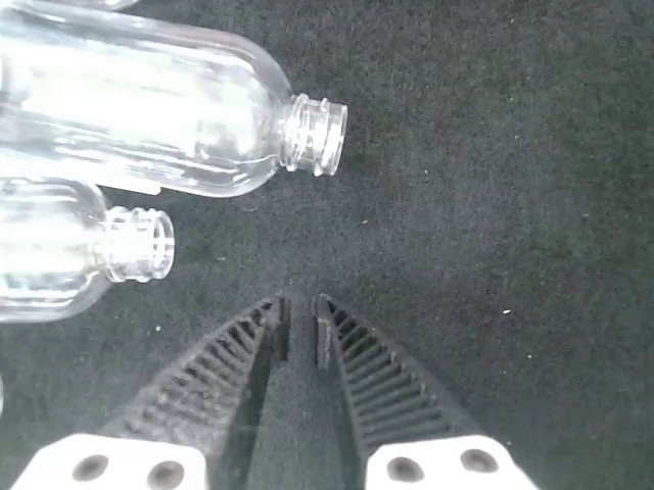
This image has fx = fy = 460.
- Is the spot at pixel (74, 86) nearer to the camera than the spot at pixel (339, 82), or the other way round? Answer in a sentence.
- Comparing how far the spot at pixel (339, 82) and the spot at pixel (74, 86) are from the camera, the nearer is the spot at pixel (74, 86).
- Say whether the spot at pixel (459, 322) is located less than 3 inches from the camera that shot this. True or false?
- False.
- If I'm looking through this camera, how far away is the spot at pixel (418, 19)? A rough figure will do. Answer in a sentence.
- From where the picture was taken, the spot at pixel (418, 19) is about 6 inches away.
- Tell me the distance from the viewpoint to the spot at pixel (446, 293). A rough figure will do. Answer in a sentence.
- The spot at pixel (446, 293) is at a depth of 6 inches.
